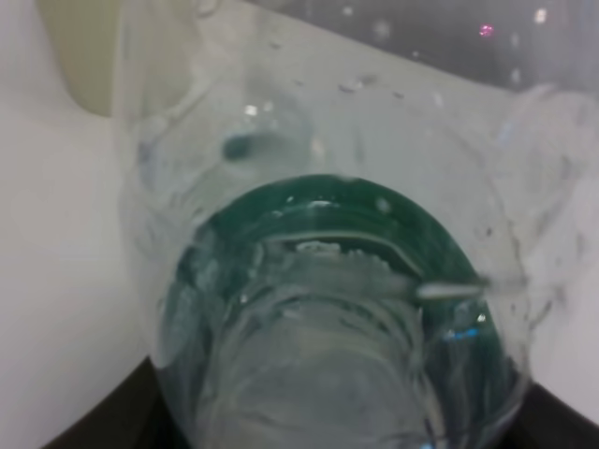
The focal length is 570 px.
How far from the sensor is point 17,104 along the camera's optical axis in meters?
0.245

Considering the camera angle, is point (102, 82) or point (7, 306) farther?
point (102, 82)

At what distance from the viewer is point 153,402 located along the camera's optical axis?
11.5cm

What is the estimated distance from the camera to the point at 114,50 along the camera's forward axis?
0.230 meters

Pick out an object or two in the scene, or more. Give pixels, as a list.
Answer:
- bottle (328, 309)

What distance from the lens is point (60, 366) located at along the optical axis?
0.157 metres

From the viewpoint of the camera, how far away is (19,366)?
15.6cm

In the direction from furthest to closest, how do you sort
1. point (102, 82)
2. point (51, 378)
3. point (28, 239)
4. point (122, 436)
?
point (102, 82)
point (28, 239)
point (51, 378)
point (122, 436)

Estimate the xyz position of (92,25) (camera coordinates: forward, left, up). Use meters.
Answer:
(0.214, 0.078, 0.074)

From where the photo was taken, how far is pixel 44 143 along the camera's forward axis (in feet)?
0.752

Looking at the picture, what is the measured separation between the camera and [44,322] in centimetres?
16.9

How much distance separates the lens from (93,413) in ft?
0.302

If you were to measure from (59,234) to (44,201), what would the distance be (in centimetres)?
1.8

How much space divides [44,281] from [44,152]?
0.066m

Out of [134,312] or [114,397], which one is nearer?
[114,397]

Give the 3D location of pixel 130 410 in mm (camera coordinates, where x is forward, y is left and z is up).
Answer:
(105, 31, -34)

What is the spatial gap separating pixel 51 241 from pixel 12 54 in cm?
12.5
